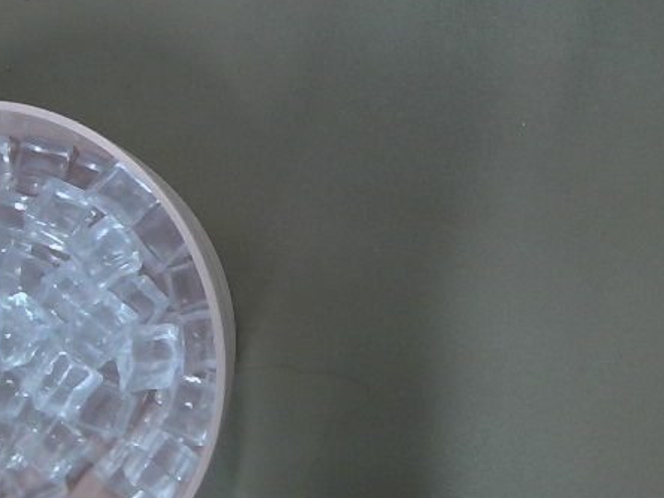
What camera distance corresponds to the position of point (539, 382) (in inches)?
12.98

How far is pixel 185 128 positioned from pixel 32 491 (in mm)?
188

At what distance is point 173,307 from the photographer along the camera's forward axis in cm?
29.9

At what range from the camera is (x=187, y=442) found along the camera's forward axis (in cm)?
29.7

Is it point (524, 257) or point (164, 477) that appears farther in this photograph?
point (524, 257)

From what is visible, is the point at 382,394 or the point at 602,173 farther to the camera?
the point at 382,394

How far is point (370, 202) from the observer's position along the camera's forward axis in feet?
1.099

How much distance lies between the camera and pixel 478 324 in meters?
0.332

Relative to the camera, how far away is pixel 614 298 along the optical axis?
321 mm

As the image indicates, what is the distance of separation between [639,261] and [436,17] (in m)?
0.147

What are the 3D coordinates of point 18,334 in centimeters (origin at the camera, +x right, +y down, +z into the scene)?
(-13.5, 3.7, 29.5)

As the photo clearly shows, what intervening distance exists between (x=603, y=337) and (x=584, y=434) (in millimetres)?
46

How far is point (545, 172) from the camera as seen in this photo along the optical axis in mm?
321

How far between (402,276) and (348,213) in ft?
0.131

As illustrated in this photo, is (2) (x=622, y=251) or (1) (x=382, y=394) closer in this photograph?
(2) (x=622, y=251)

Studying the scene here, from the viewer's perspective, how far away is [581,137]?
317 mm

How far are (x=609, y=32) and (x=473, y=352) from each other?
0.527 feet

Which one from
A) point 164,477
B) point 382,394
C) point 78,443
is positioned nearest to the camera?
point 164,477

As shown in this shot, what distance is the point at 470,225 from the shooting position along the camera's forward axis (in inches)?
12.93

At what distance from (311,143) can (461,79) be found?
0.078 meters

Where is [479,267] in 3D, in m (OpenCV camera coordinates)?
(0.070, 0.009, 0.329)

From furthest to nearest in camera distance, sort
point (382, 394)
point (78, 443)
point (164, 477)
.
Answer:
point (382, 394)
point (78, 443)
point (164, 477)

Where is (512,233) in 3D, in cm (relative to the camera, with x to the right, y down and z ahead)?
(8.5, -0.8, 32.6)
